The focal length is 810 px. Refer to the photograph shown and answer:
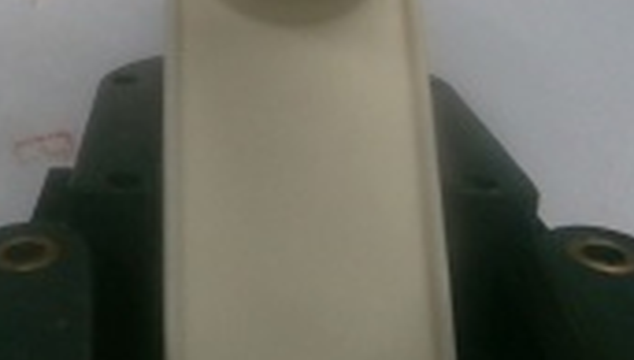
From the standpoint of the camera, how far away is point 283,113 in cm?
8.5

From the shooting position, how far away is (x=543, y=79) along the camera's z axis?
22.5cm

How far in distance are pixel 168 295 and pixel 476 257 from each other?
31mm

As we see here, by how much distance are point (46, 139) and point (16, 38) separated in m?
0.03

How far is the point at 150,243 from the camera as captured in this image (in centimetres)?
8.0

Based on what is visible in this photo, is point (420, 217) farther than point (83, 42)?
No

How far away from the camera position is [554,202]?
0.21 m

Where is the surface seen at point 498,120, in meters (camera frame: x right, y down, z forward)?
(0.046, -0.016, 0.216)

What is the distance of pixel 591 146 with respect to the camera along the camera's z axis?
0.22 metres

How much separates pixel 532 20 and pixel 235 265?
0.581ft

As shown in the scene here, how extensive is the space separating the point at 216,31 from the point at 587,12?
0.582ft

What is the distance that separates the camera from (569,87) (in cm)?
22.6

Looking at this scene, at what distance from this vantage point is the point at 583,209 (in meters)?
0.21

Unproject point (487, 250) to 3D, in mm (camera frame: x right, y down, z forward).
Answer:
(17, 7, 84)

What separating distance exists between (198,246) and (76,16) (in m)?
0.14

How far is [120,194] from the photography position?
0.262 feet

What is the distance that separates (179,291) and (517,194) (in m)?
0.04

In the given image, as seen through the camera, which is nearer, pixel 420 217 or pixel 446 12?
pixel 420 217

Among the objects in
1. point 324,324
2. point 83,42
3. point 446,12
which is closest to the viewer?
point 324,324

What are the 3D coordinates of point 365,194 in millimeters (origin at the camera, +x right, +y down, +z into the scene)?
(4, 1, 83)

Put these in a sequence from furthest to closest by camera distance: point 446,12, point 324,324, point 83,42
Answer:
1. point 446,12
2. point 83,42
3. point 324,324

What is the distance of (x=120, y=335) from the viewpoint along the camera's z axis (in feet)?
0.26
